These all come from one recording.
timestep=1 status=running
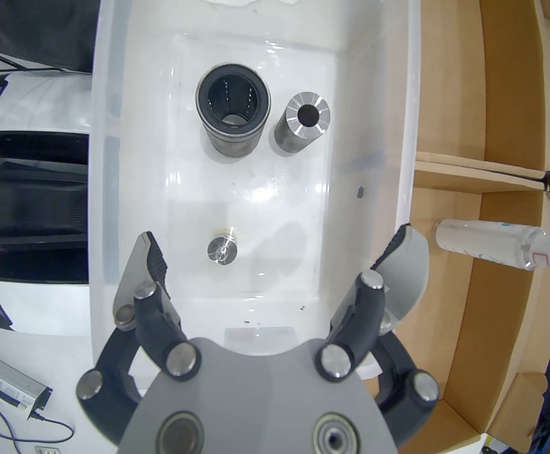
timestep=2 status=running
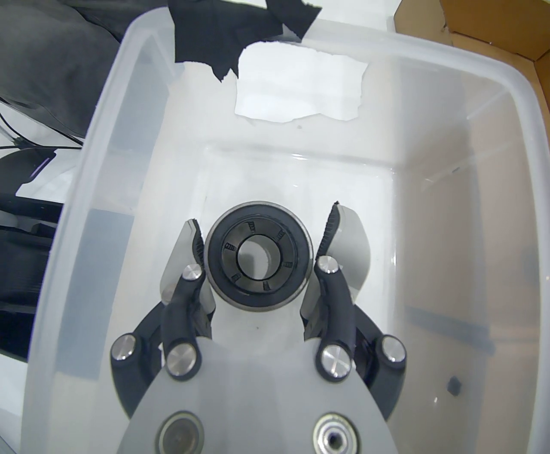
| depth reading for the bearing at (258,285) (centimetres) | 9.8 |
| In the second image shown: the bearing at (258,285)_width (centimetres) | 5.1 |
